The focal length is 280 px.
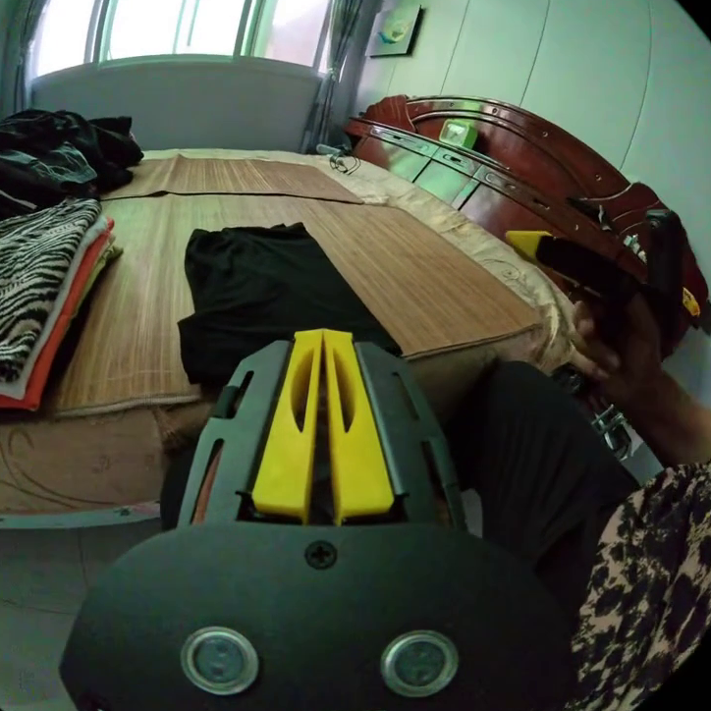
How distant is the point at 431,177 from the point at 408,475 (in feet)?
4.70

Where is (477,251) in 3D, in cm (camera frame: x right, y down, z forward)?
(43.5, -35.2, 88.4)

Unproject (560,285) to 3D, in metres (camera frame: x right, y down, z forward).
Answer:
(0.694, -0.219, 0.776)

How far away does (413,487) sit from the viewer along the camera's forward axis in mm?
68

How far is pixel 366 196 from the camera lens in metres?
1.04

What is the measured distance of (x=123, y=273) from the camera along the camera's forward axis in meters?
0.36

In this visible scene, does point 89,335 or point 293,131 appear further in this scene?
point 293,131

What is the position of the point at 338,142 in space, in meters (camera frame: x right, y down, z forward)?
(-0.098, -1.740, 1.869)

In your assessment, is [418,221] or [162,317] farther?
[418,221]

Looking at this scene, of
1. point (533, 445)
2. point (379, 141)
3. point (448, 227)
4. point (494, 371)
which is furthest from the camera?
point (379, 141)

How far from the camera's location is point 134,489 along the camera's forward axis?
25.7cm

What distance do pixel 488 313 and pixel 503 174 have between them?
76.0cm

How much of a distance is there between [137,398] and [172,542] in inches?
10.91

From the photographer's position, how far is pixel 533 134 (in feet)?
2.65

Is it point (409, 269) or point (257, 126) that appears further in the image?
point (257, 126)

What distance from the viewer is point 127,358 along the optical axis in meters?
0.27

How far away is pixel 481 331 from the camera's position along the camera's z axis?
54.5 cm

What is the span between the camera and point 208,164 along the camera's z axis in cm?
94.5

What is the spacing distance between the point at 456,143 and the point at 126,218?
4.617 feet

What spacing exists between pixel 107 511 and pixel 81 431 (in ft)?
0.51

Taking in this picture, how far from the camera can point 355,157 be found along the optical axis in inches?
59.52

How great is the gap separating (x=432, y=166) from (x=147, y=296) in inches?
53.07

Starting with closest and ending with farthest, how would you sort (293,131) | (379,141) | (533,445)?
(533,445) < (379,141) < (293,131)
